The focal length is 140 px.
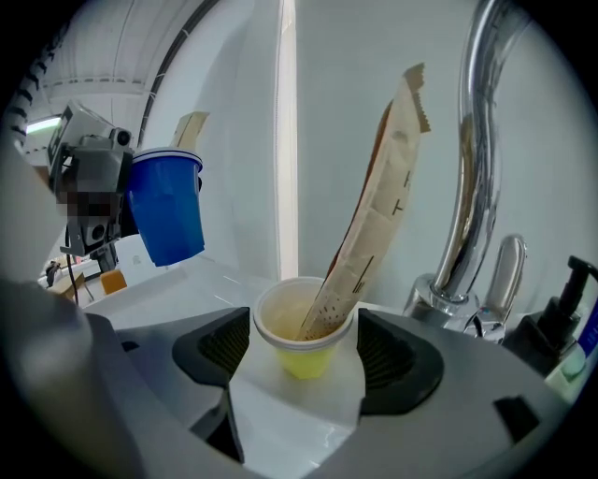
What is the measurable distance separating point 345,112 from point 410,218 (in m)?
0.253

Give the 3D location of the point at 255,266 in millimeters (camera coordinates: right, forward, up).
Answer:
(-125, 378, -79)

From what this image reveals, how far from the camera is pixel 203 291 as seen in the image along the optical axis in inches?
13.38

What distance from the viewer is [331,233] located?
304 millimetres

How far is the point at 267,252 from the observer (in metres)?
0.345

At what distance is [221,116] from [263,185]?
0.850ft

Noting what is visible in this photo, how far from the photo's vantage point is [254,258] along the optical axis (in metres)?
0.370

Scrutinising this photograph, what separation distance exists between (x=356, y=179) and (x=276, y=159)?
0.173 metres

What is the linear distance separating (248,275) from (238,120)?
0.421 meters

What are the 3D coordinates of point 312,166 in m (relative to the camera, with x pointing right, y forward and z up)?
(0.027, 0.291, 0.158)

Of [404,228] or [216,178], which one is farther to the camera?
[216,178]

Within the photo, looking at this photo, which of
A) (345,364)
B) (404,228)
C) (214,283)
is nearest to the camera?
(345,364)

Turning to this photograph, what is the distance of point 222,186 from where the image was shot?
349 mm

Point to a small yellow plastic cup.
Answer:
(303, 327)

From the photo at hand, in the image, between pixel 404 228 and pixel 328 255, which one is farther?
pixel 328 255

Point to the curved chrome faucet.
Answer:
(476, 169)

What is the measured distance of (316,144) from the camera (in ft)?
0.903

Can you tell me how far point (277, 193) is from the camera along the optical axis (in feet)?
0.979

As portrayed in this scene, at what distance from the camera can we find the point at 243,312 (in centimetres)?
7.3
